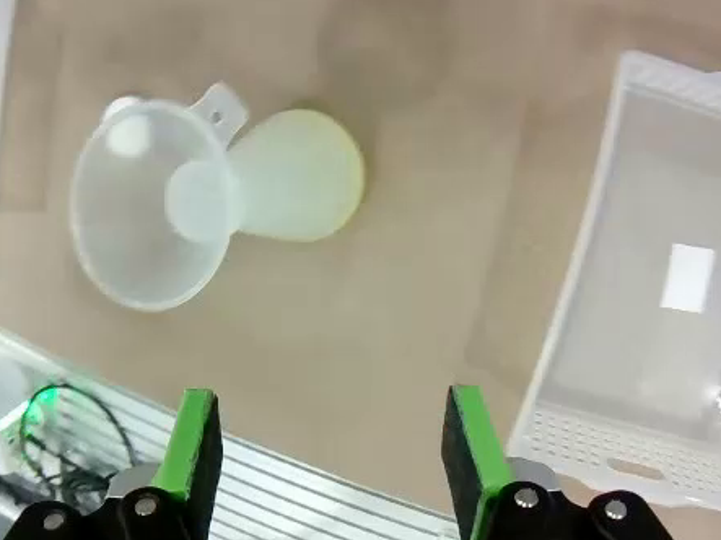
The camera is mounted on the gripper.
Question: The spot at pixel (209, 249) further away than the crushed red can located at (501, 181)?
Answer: Not found.

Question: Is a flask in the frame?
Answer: Yes.

